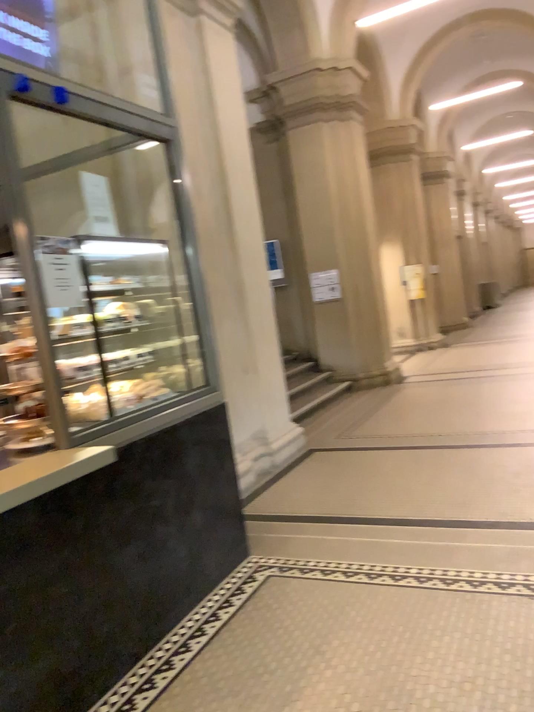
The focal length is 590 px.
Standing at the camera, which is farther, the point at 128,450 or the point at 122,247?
the point at 122,247

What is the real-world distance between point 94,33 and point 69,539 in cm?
340

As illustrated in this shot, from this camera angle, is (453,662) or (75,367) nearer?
(453,662)

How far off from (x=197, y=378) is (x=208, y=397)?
42 centimetres

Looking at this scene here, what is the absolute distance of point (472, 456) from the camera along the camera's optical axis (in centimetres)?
461

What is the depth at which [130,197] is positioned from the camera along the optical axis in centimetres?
414

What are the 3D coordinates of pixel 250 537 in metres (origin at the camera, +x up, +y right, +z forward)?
(-1.15, -0.11, 3.72)

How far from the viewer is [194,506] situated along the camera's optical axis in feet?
10.2

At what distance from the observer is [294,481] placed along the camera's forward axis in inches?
184

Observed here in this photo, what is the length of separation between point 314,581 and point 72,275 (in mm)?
1906

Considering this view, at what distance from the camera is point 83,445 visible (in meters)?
2.42

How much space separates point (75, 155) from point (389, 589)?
3.01 meters

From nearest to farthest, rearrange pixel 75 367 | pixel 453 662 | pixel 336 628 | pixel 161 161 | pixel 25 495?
pixel 25 495
pixel 453 662
pixel 336 628
pixel 75 367
pixel 161 161

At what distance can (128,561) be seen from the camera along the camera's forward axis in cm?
260

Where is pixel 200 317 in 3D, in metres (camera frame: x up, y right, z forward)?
(0.21, -0.39, 3.44)

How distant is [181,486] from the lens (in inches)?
118

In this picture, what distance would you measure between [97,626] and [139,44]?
3641mm

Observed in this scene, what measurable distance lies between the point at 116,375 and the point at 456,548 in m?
2.05

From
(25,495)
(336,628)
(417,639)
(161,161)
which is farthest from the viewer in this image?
(161,161)

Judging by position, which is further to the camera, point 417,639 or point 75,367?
point 75,367

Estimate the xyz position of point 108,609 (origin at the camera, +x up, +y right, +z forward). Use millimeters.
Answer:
(-1058, -662, 2461)

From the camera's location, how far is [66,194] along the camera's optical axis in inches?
158

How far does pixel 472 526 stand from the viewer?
11.2ft
